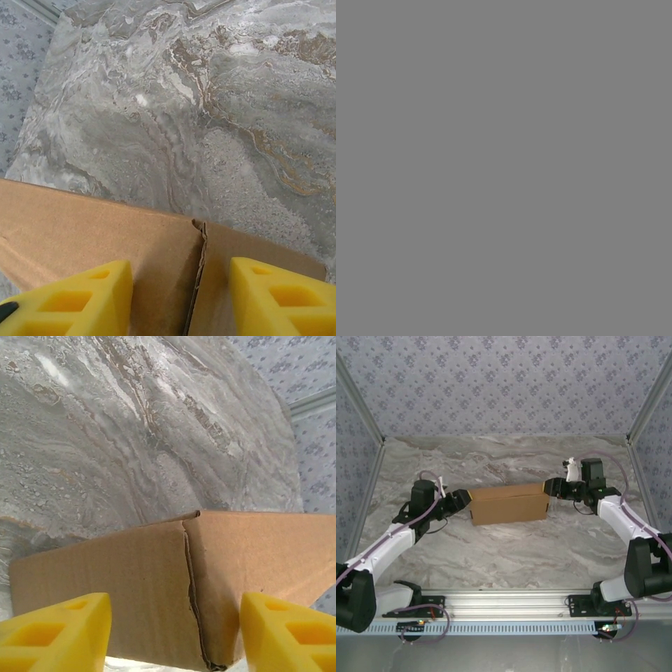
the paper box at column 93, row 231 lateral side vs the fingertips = left
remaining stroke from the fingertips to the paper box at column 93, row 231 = 1.1 in
